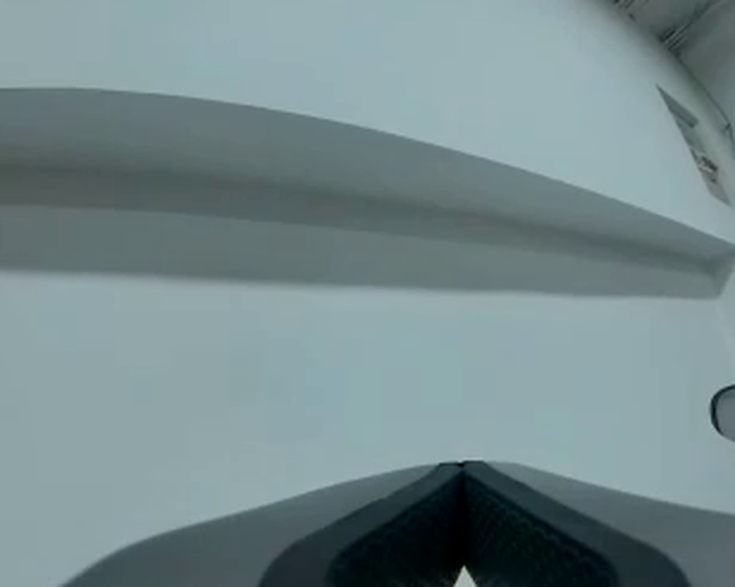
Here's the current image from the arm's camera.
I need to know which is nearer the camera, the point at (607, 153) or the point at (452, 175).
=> the point at (452, 175)
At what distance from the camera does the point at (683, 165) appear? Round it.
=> 0.90 m
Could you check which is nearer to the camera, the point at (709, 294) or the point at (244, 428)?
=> the point at (244, 428)
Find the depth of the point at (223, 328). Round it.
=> 0.49 m
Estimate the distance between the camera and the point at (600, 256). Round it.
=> 0.80 m
